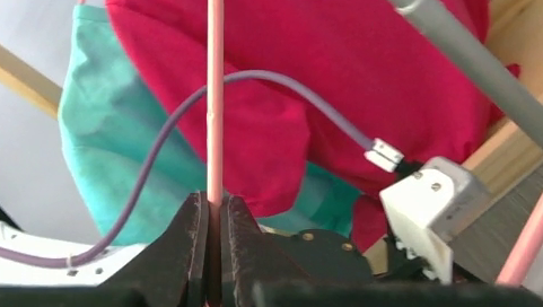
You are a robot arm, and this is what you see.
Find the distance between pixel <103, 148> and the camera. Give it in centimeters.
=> 39.3 cm.
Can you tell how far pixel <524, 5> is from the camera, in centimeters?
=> 66.4 cm.
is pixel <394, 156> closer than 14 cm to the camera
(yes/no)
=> No.
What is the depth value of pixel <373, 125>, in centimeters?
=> 51.4 cm.
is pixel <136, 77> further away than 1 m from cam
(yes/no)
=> No.
